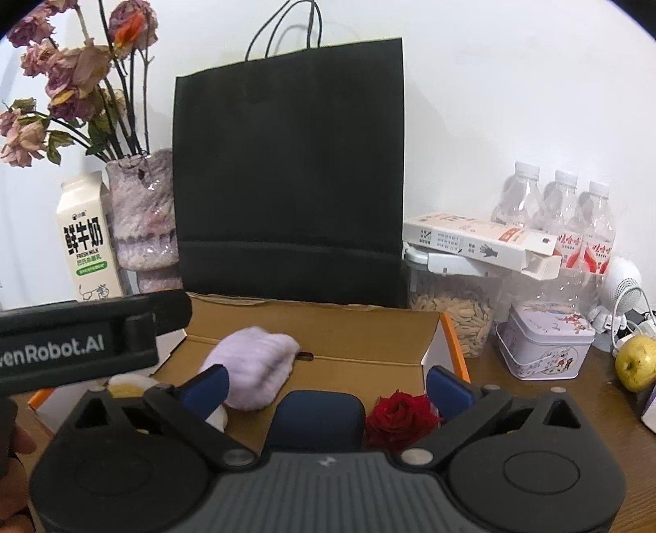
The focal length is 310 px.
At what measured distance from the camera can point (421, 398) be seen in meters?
0.225

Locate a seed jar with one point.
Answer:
(455, 315)

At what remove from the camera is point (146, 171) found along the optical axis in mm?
282

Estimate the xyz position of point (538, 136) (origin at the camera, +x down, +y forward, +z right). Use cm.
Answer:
(-20.1, 27.8, 26.3)

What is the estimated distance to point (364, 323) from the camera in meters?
0.298

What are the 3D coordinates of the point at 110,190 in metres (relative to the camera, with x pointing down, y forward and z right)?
(-0.133, 0.293, -0.277)

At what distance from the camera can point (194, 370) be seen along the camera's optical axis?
305 mm

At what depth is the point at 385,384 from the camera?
29.0 centimetres

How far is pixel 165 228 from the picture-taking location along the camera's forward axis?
320 millimetres

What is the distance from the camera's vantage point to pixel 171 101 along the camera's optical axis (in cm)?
34.4

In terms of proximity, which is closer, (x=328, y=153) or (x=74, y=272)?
(x=328, y=153)

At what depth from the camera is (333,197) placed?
0.262 m

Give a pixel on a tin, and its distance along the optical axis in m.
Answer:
[545, 344], 0.255 m

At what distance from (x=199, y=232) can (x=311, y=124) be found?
168 mm

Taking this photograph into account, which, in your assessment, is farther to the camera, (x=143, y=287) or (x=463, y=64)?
(x=143, y=287)

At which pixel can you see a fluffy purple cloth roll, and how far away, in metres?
[254, 369], 0.243 metres

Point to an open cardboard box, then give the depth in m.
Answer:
[369,340], 0.306 m

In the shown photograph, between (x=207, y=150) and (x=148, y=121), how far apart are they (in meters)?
0.230

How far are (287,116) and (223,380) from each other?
9.12 inches

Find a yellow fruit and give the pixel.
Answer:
(637, 361)

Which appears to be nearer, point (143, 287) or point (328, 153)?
point (328, 153)

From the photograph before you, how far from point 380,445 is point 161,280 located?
32.7 cm
